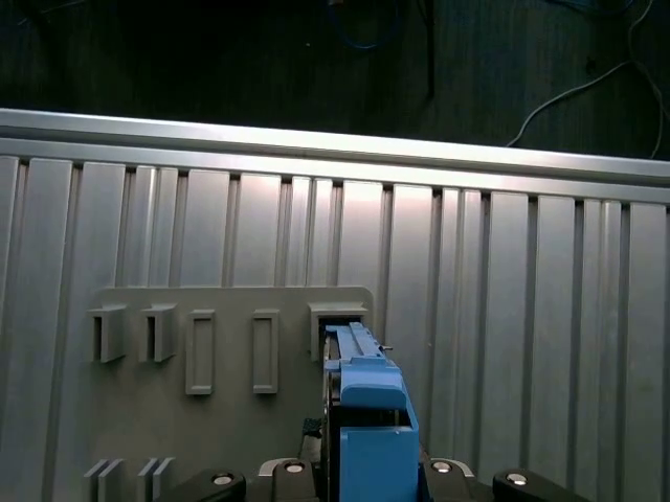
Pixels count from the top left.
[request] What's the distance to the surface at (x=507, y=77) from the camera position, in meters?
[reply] Roughly 1.230 m
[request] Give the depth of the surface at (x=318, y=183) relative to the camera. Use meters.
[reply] Roughly 0.323 m
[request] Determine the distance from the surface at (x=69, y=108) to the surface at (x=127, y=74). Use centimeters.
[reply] Roughly 18.3 cm
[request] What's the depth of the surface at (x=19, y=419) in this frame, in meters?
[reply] Roughly 0.298 m
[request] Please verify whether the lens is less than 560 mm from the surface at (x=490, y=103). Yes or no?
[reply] No
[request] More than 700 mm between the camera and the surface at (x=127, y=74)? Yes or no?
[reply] Yes
